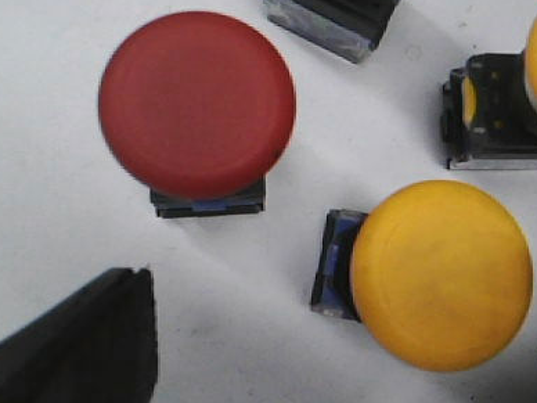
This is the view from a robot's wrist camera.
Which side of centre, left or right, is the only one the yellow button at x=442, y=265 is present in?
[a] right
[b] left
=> a
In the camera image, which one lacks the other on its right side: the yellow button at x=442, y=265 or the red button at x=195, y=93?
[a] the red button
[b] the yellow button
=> b
